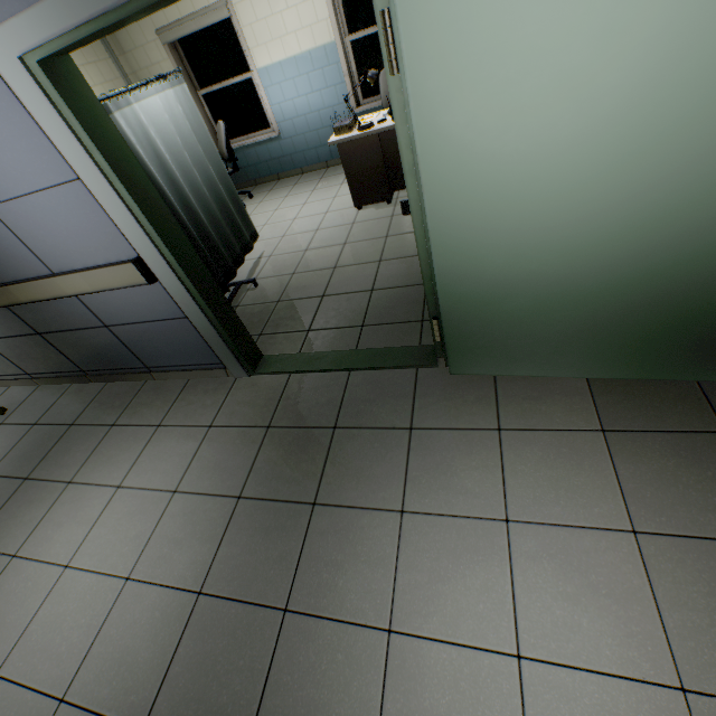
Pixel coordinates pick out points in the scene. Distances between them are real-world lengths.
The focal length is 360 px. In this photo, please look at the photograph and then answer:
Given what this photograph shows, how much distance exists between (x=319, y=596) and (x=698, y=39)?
2423 mm

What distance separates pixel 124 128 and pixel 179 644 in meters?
3.39

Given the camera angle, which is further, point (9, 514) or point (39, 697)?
point (9, 514)

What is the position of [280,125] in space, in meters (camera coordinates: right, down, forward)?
(-1.33, -3.98, 6.13)

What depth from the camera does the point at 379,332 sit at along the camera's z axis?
288 cm

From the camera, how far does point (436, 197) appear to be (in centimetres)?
154

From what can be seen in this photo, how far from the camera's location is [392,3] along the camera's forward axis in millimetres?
1187

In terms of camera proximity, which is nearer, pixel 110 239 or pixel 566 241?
pixel 566 241

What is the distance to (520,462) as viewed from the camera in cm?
185

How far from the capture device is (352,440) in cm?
223

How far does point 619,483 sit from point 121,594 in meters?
2.61

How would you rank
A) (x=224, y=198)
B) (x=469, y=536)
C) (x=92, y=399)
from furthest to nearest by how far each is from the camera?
(x=224, y=198)
(x=92, y=399)
(x=469, y=536)

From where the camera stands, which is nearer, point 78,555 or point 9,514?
point 78,555

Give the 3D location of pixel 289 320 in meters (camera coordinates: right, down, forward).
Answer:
(-0.65, -0.35, 3.36)

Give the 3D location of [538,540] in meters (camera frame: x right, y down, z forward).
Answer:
(0.80, 0.81, 1.59)

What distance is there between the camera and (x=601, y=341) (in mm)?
1851

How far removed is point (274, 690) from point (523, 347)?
6.54ft

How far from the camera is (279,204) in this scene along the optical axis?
5797 mm

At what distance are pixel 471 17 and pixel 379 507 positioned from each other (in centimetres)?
202

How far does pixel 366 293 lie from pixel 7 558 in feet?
10.5

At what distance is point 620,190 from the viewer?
1344 mm

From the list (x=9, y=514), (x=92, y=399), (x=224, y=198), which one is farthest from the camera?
(x=224, y=198)

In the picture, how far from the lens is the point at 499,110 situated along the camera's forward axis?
4.15ft
